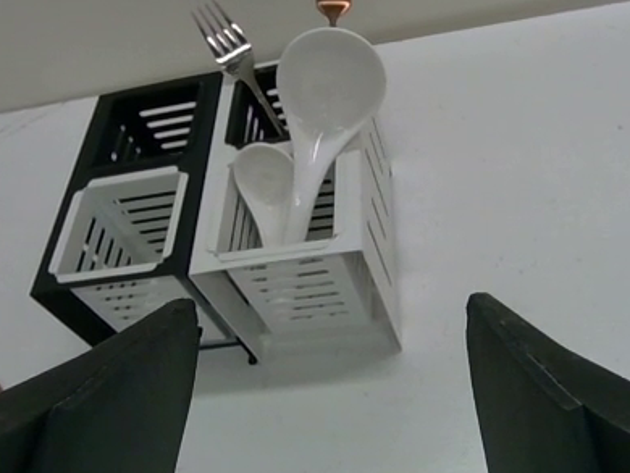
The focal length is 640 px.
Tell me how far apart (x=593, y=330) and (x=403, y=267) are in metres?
0.15

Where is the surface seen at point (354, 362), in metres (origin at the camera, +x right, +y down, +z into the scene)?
(0.029, 0.091, 0.465)

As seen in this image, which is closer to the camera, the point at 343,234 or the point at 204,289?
the point at 343,234

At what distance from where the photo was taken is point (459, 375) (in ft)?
1.43

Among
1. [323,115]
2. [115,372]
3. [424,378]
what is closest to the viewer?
[115,372]

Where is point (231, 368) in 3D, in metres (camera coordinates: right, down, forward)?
(-0.062, 0.100, 0.489)

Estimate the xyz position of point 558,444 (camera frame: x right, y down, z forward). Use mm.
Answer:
(31, 27, 81)

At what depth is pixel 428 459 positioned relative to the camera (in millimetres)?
409

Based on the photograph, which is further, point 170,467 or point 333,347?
point 333,347

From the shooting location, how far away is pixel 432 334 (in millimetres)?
460

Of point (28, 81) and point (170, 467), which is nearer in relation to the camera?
point (170, 467)

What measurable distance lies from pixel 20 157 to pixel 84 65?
0.408 feet

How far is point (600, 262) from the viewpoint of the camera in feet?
1.50

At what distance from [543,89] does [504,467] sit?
0.52m

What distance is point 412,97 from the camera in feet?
2.01

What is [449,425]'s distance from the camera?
41.8cm

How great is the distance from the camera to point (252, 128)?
0.48 m

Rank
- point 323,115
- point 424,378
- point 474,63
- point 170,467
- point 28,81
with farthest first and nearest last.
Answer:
point 28,81 > point 474,63 > point 424,378 > point 323,115 > point 170,467

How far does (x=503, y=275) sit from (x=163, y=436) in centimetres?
38.8

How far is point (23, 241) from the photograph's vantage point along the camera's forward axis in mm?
638

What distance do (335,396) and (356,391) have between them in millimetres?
15

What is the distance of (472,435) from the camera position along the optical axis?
411 mm

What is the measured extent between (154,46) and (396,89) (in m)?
0.27
